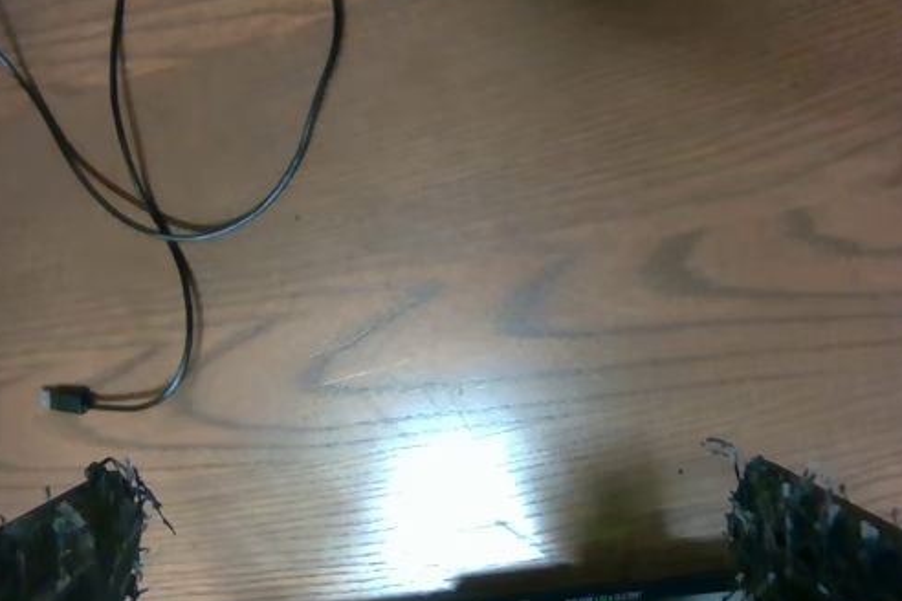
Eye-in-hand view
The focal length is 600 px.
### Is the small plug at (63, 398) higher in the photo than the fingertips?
Yes.

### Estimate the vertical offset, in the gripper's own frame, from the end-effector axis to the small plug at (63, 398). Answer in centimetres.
16.4 centimetres down.

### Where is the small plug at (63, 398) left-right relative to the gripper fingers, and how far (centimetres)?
25.8 centimetres to the left.

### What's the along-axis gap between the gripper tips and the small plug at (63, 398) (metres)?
0.282 metres.

